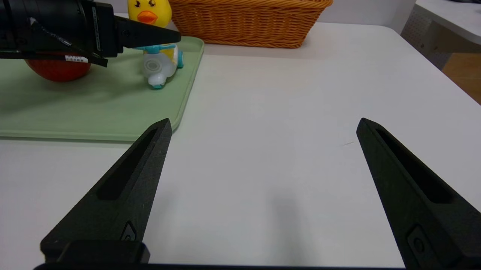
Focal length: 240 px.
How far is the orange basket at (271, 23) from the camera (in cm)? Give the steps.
Physical span ≈ 23.7 cm
Edges: (175, 24), (313, 24)
Apparent span = 313 - 175 = 138 px
Distance = focal length · physical span / apparent span = 240 · 23.7 / 138 = 41.2 cm
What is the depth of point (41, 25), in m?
0.223
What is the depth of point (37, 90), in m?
0.322
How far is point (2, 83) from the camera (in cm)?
33.1
